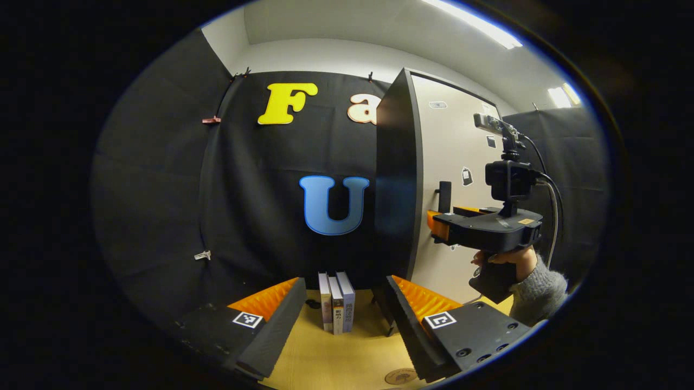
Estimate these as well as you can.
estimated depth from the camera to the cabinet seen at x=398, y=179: 43.6 centimetres
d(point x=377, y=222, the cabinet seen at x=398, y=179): 26.0 centimetres
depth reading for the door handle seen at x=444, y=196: 30.9 centimetres
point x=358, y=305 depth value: 64.2 centimetres
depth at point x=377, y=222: 63.7 centimetres
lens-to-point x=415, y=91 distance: 32.6 centimetres
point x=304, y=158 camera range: 74.0 centimetres
